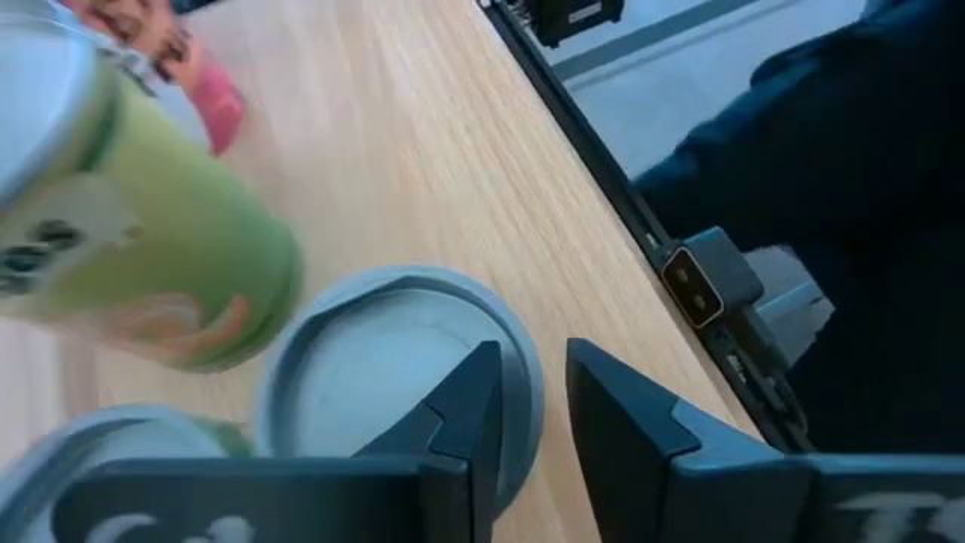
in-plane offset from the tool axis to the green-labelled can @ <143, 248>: 9 cm to the left and 2 cm up
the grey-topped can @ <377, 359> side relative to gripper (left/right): left
